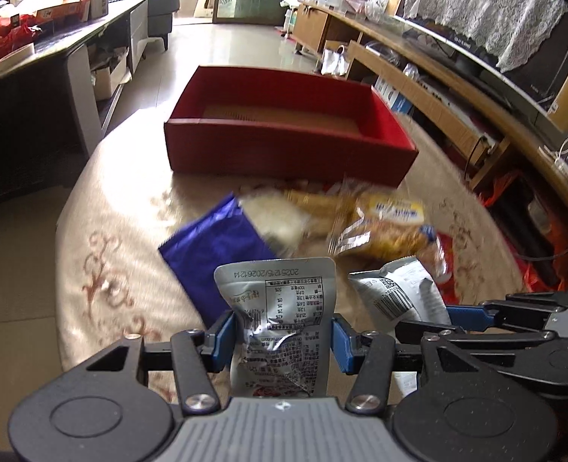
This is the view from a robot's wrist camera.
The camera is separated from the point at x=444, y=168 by forty-one centimetres.
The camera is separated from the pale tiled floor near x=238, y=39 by one hundred sixty-two centimetres.
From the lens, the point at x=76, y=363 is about sixteen centimetres away.
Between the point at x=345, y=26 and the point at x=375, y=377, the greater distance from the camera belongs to the point at x=345, y=26.
